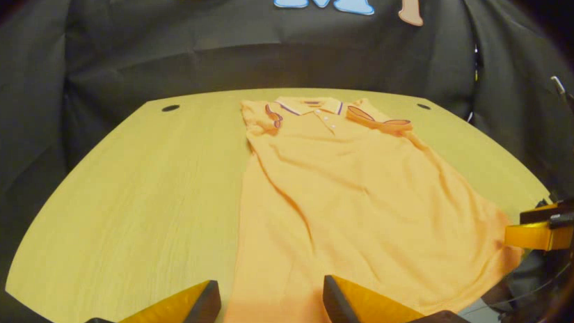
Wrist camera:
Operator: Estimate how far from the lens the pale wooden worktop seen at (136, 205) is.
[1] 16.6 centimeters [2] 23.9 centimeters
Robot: 2
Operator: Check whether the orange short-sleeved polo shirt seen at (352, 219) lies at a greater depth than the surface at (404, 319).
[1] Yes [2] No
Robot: 1
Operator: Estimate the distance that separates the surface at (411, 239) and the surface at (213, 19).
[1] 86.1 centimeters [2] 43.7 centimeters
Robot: 1
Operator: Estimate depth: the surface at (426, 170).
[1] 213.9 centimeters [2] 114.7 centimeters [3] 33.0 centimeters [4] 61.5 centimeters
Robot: 3
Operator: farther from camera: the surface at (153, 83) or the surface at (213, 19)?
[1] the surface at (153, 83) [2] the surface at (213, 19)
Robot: 1
